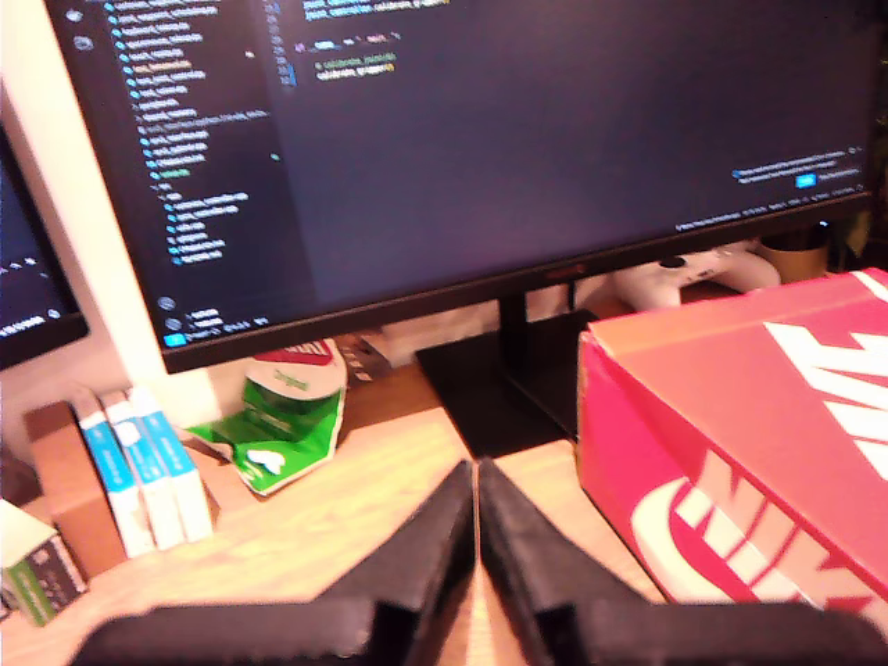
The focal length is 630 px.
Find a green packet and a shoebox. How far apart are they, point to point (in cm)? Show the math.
Green packet: pixel (285, 408), depth ≈ 52.1 cm
Shoebox: pixel (749, 432), depth ≈ 28.3 cm
Offset in the image plane ≈ 27.5 cm
Depth offset = 52.1 - 28.3 = 23.8 cm
Total distance = sqrt(offset in the image plane^2 + depth offset^2) = sqrt(27.5^2 + 23.8^2) = 36.4 cm
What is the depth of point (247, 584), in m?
0.382
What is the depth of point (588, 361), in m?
0.370
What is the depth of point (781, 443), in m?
0.274
